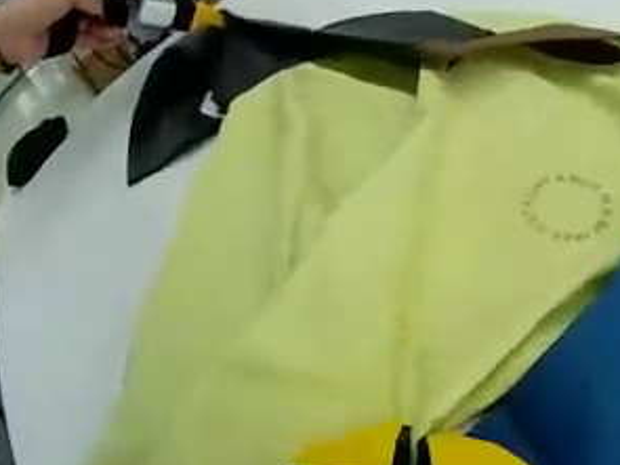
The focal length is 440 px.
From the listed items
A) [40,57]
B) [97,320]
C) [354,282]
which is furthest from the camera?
[40,57]

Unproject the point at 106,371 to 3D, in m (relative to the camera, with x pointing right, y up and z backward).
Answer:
(-0.102, -0.066, -0.193)

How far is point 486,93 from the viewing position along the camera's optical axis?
7.36 inches

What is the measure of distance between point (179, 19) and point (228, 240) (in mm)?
228

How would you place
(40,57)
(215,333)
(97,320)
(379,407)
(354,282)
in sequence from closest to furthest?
(379,407), (354,282), (215,333), (97,320), (40,57)

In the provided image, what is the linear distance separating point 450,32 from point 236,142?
0.14 metres

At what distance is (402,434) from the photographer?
0.325ft

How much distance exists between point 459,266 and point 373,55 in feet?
0.51

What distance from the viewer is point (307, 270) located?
15.7 cm

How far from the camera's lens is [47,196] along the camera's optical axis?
1.209 ft

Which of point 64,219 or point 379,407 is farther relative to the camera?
point 64,219

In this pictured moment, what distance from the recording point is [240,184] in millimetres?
229

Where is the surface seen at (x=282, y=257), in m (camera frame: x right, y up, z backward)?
(-0.011, -0.010, -0.184)

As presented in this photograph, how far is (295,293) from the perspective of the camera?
0.15 metres

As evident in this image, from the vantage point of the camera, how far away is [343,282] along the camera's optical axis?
0.486 ft

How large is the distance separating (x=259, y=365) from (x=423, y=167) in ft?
0.32

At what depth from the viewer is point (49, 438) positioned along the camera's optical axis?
7.29 inches

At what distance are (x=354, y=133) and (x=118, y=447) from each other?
18.2cm

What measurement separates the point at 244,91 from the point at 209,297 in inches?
6.04

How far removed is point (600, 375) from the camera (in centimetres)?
9.6

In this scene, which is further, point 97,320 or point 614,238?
point 97,320

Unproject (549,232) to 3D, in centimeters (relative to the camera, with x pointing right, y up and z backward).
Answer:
(8.1, 0.0, -13.5)

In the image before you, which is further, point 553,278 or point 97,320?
point 97,320
